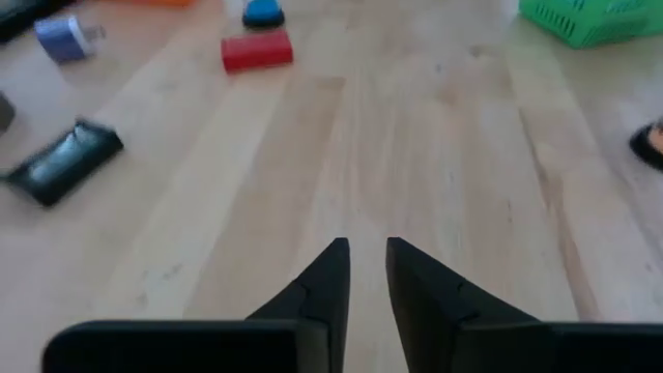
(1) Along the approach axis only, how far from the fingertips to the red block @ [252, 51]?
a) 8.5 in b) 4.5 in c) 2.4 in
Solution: a) 8.5 in
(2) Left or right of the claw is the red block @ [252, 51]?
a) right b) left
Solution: b) left
